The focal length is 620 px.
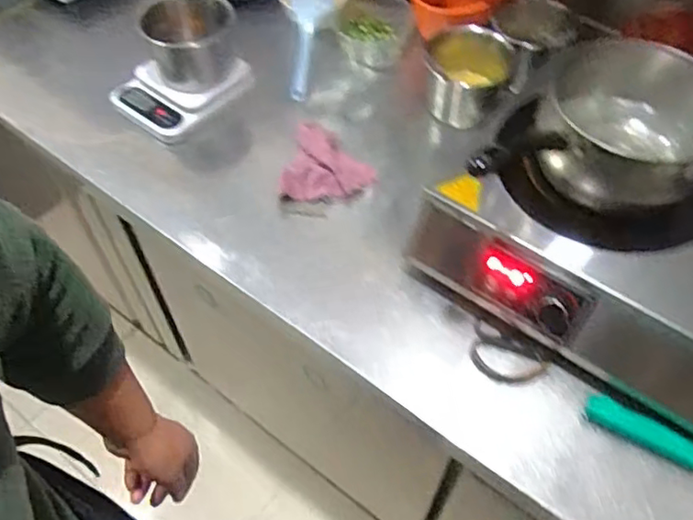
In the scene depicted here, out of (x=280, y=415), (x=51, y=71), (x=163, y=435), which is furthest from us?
(x=280, y=415)

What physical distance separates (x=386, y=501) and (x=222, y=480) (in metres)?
0.386

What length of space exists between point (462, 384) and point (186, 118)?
1.872 ft

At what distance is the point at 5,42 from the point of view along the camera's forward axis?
3.924 feet

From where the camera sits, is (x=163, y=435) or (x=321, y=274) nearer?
(x=163, y=435)

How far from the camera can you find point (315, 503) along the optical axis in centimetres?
136.8

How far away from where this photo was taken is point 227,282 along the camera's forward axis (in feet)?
2.727

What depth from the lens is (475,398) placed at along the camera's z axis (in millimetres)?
736

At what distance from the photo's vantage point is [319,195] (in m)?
0.891

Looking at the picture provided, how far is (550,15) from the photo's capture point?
99.6 centimetres

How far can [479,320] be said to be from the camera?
77.2 cm

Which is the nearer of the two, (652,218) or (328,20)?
(652,218)

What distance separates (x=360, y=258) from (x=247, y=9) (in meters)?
0.506

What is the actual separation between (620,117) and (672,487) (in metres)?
0.430

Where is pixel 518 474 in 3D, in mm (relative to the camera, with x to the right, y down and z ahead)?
(198, 247, 698)

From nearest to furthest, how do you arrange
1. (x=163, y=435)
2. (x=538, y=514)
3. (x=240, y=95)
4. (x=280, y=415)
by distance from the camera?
(x=163, y=435), (x=538, y=514), (x=240, y=95), (x=280, y=415)

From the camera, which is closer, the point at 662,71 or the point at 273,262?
the point at 662,71

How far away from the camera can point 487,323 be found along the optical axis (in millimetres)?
761

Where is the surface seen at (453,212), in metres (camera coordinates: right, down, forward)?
(0.128, -0.055, 0.741)

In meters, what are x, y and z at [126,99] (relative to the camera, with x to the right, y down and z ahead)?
(-0.337, -0.244, 0.977)

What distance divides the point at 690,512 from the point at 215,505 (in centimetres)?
103.5

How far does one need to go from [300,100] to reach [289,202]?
0.739ft

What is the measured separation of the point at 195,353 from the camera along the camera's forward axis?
53.79 inches
